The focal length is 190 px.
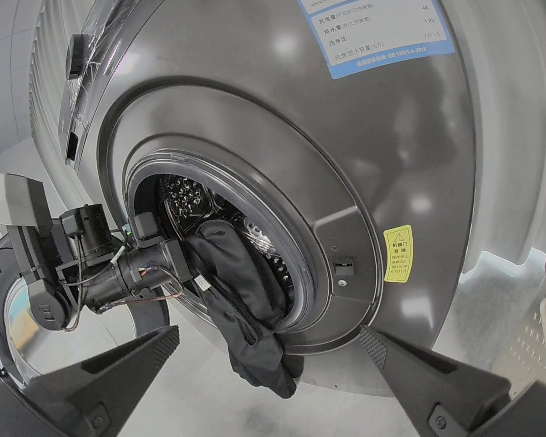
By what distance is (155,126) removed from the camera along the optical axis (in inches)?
6.29

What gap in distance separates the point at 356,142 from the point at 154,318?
474mm

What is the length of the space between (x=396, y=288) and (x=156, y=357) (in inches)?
6.90

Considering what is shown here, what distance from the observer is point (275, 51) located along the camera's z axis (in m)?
0.09

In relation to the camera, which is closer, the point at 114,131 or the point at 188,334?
the point at 114,131

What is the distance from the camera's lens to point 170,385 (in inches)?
20.54

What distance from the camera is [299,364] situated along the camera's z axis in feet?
1.11

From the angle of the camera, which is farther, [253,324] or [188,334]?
[188,334]

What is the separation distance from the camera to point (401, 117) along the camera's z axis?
8.4 cm

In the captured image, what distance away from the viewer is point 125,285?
0.631 ft

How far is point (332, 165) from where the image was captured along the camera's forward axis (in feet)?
0.38

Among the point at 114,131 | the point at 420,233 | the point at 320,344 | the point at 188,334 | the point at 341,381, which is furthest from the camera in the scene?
the point at 188,334

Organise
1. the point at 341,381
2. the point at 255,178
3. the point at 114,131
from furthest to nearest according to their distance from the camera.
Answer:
the point at 341,381, the point at 114,131, the point at 255,178

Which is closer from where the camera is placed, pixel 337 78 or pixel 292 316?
pixel 337 78

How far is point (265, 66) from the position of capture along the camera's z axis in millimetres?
94

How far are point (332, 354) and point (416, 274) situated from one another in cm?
21.3

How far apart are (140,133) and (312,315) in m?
0.29

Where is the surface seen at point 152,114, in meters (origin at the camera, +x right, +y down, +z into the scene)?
(-0.113, -0.100, 0.152)

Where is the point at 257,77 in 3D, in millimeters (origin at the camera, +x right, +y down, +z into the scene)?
(-8, -84, 100)

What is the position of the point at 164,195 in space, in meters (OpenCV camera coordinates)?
(-0.196, -0.044, 0.319)

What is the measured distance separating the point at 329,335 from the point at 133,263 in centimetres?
27.7

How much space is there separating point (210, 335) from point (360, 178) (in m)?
0.59

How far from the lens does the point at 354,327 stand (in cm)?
20.1
